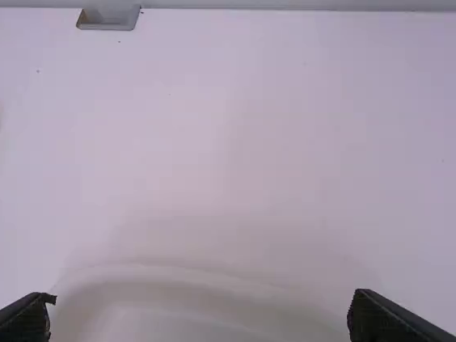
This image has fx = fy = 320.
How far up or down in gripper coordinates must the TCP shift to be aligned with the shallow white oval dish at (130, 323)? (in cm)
down 9.4 cm
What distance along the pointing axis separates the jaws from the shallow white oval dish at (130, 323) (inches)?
3.1 in
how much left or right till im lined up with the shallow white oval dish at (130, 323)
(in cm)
left 4.6 cm
